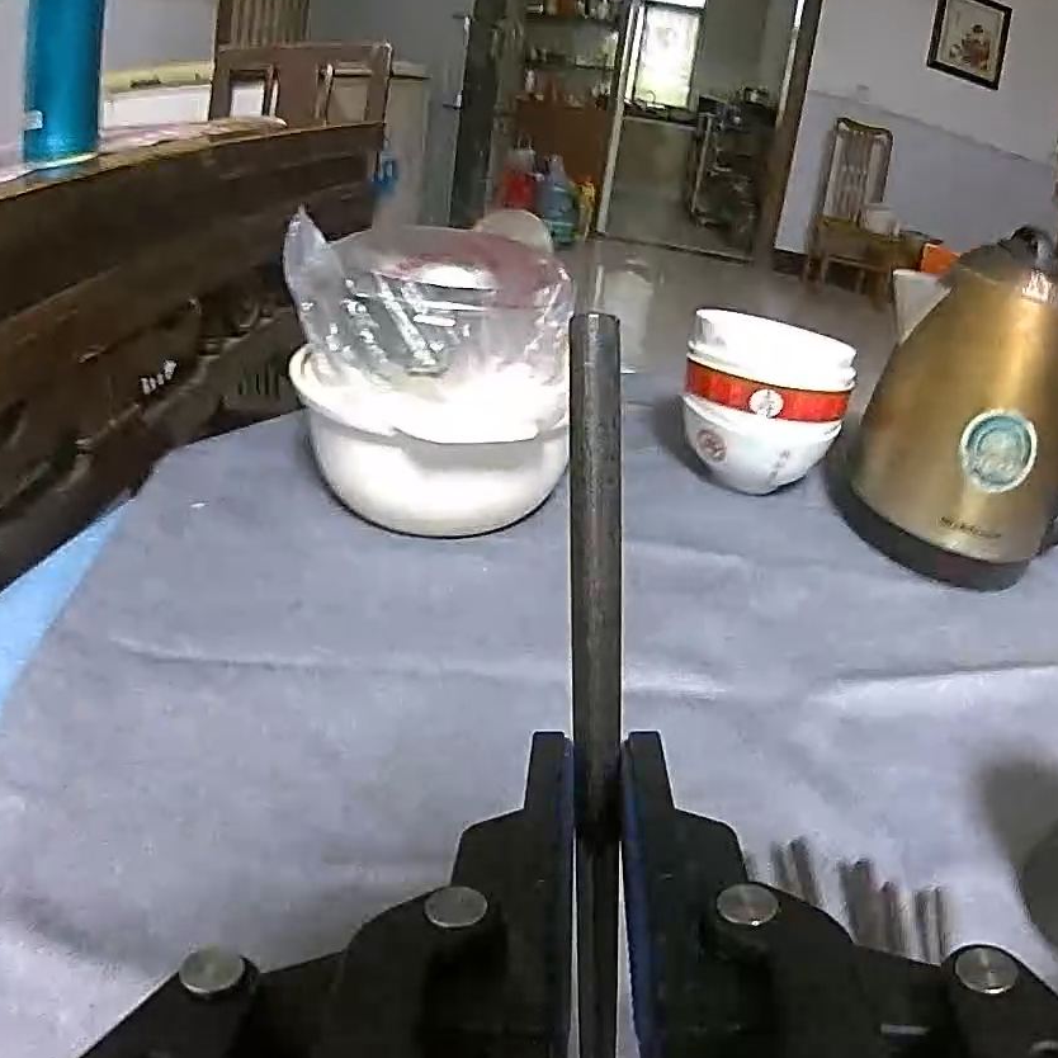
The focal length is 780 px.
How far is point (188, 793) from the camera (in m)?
0.268
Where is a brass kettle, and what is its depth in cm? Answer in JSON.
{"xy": [962, 459], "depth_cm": 43.6}
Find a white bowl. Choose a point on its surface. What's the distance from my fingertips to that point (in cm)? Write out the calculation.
Where the fingertips would meet: at (580, 758), depth ≈ 13.1 cm
White bowl: at (433, 489), depth ≈ 40.8 cm
Ahead = object depth - fingertip depth = 40.8 - 13.1 = 27.7 cm
Right of the fingertips ≈ -7.9 cm
Down from the fingertips ≈ -7.0 cm
Distance = sqrt(ahead^2 + right^2 + down^2) = sqrt(27.7^2 + (-7.9)^2 + (-7.0)^2) = 29.6 cm
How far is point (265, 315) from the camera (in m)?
0.645
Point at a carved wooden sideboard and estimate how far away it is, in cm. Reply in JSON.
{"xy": [10, 402], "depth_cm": 32.9}
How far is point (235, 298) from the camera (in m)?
0.574
